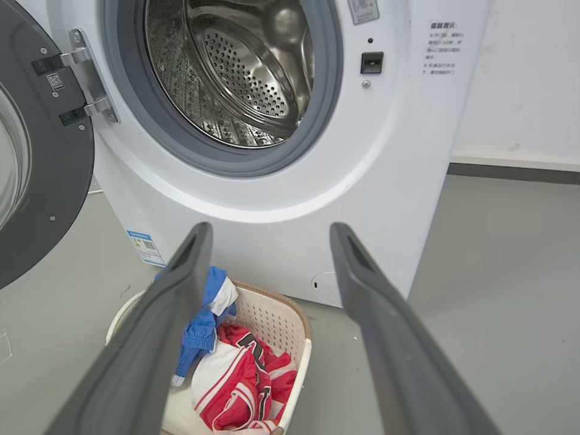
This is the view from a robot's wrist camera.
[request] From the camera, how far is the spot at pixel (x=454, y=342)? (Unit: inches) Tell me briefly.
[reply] The estimated depth of the spot at pixel (x=454, y=342) from the camera is 23.0 inches.
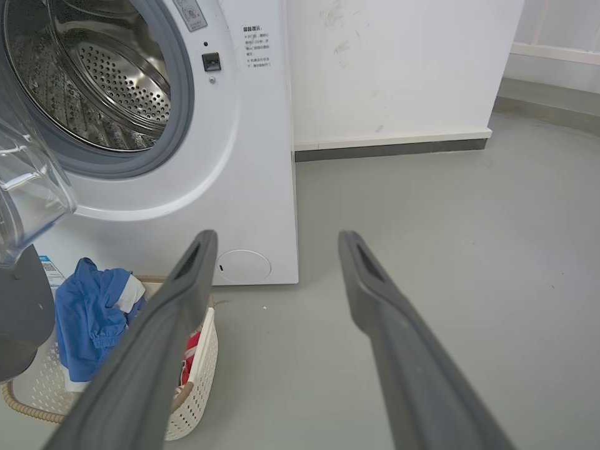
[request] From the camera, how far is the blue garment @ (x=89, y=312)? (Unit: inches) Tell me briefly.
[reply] The estimated depth of the blue garment @ (x=89, y=312) from the camera is 20.3 inches.
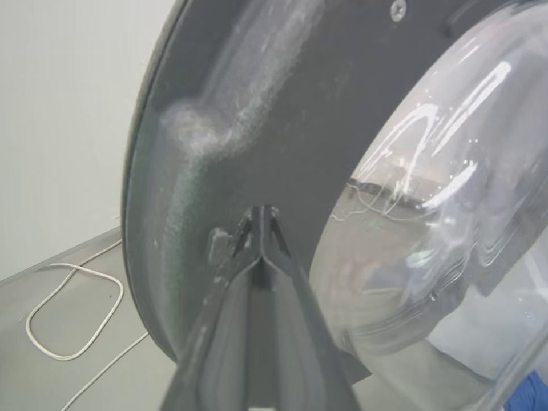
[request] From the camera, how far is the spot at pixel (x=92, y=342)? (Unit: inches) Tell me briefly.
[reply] The estimated depth of the spot at pixel (x=92, y=342) from the camera is 24.9 inches.
